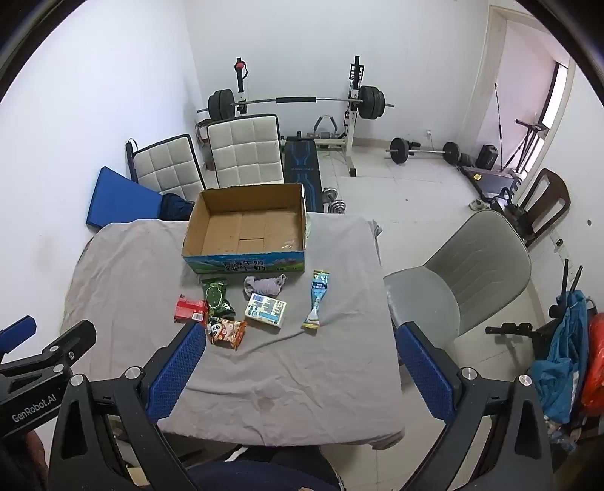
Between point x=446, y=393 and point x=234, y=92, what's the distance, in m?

2.29

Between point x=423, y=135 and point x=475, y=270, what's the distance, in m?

2.02

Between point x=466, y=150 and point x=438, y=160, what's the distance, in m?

0.47

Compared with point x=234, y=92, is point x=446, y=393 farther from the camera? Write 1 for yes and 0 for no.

0

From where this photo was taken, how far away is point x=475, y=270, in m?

0.74

